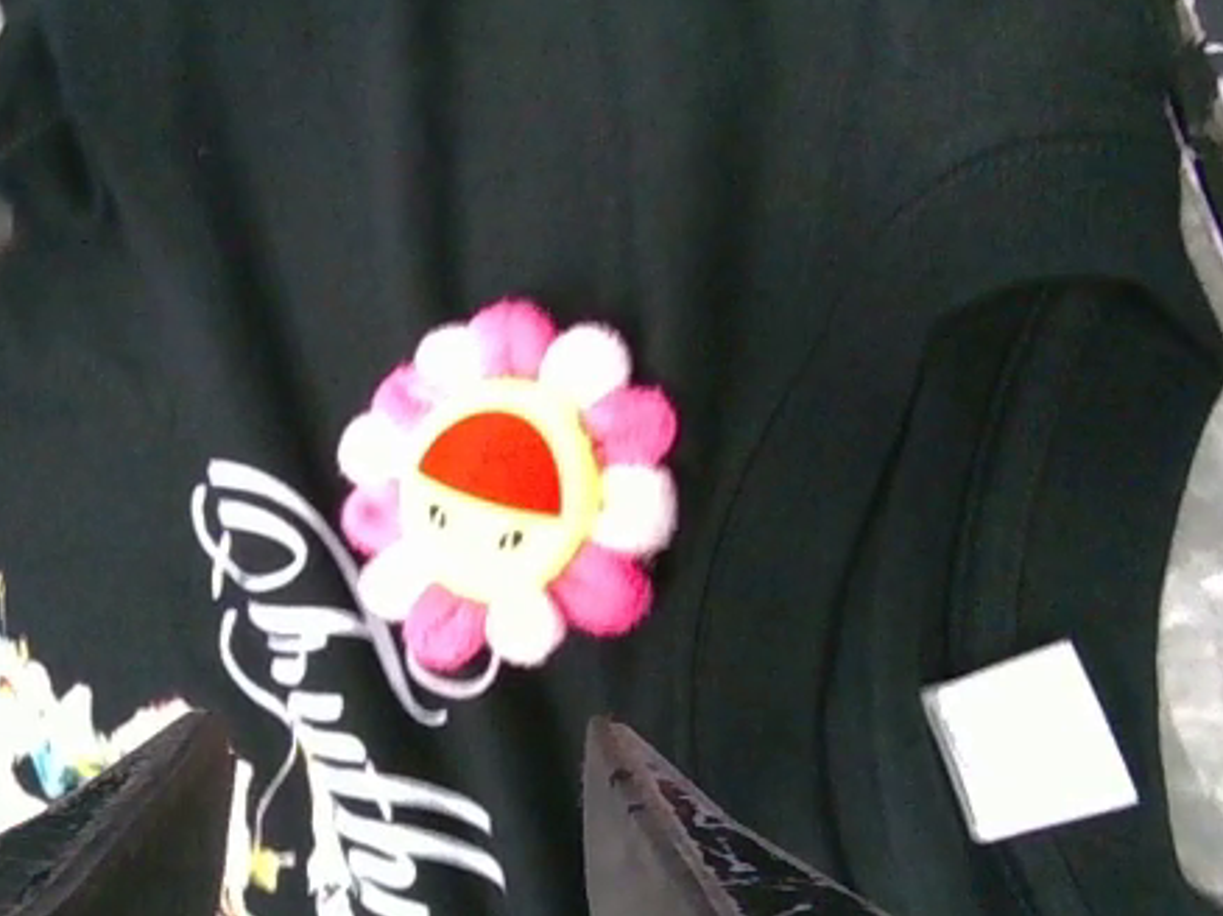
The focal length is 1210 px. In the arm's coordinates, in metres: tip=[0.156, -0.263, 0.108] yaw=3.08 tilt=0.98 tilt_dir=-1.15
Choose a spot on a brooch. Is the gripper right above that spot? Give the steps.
Brooch: at (503, 487)
Spot straight below the gripper: (692, 679)
Error right in the image ~ -0.030 m
Error up in the image ~ 0.035 m
Image right, in the arm's axes = (cos(yaw), sin(yaw)) = (cos(3.08), sin(3.08)) = (-0.998, 0.062)
Image up, in the arm's axes = (-sin(yaw), cos(yaw)) = (-0.062, -0.998)
Move = error right * image right + error up * image up = -0.030 * (-0.998, 0.062) + 0.035 * (-0.062, -0.998) = (0.028, -0.037) m
New position = tip + move = (0.156, -0.263) + (0.028, -0.037) = (0.184, -0.300) m
Distance to move = sqrt(0.028**2 + (-0.037)**2) = 0.046 m
Lined up (within 0.02 m)? 0.046 >= 0.02, so no
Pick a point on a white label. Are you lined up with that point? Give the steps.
White label: at (1028, 738)
Spot straight below the gripper: (692, 679)
Error right in the image ~ 0.056 m
Error up in the image ~ -0.006 m
Image right, in the arm's axes = (cos(yaw), sin(yaw)) = (cos(3.08), sin(3.08)) = (-0.998, 0.062)
Image up, in the arm's axes = (-sin(yaw), cos(yaw)) = (-0.062, -0.998)
Move = error right * image right + error up * image up = 0.056 * (-0.998, 0.062) + (-0.006) * (-0.062, -0.998) = (-0.056, 0.009) m
New position = tip + move = (0.156, -0.263) + (-0.056, 0.009) = (0.100, -0.254) m
Distance to move = sqrt((-0.056)**2 + 0.009**2) = 0.057 m
Lined up (within 0.02 m)? 0.057 >= 0.02, so no
